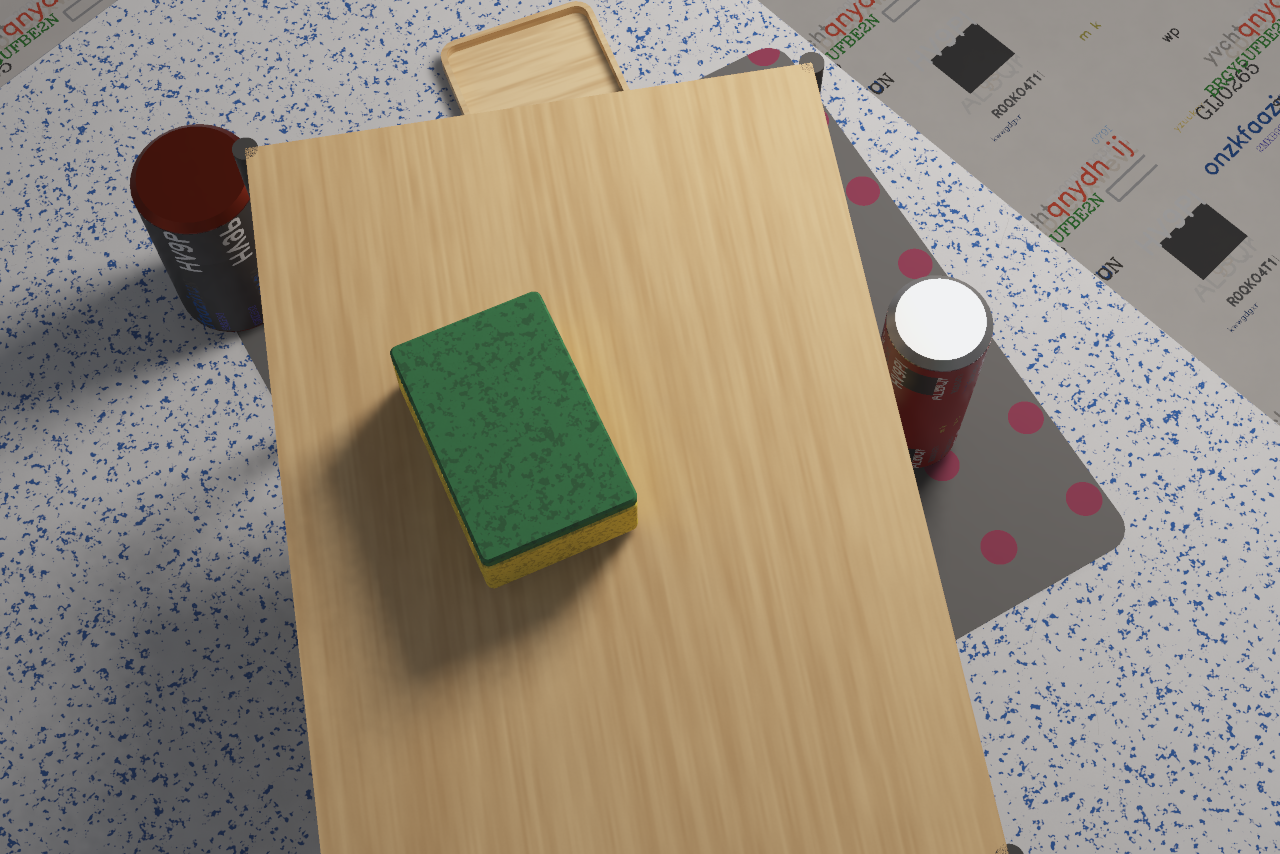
Find the distance between the sponge at pixel column 515, row 439 and the can at pixel column 201, row 224. Measure in mm. Answer in a sentence.
Answer: The sponge at pixel column 515, row 439 and the can at pixel column 201, row 224 sit about 331 millimetres from each other.
Tell me how far into the scene the spot at column 445, row 810 sits, measured from the camera. Measure in mm. Answer in a sentence.
Answer: The z-distance from the camera to the spot at column 445, row 810 is 722 millimetres.
how far between the spot at column 913, row 317 and the spot at column 981, row 321
Measure in mm. Answer in a sentence.
Answer: A straight line from the spot at column 913, row 317 to the spot at column 981, row 321 would be 33 millimetres long.
depth from camera for the can at pixel column 201, row 224
Measure in mm. Answer in a sentence.
Answer: From the lens, the can at pixel column 201, row 224 is about 1003 millimetres away.
please estimate depth for the spot at column 913, row 317
Measure in mm. Answer in a sentence.
Answer: From the look of it, the spot at column 913, row 317 is 963 millimetres from the camera.
